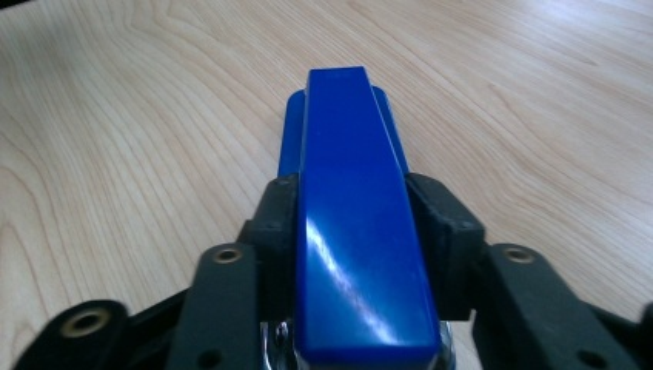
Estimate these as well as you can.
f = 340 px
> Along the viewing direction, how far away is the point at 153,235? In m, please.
Roughly 0.134 m.
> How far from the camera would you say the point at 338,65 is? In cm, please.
Depth: 19.2 cm.
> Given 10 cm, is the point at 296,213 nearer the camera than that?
Yes.
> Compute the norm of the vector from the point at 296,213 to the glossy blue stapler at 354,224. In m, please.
roughly 0.015 m
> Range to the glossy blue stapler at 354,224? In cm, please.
6.8 cm, roughly.
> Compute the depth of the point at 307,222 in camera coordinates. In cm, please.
It's 6.9 cm away.
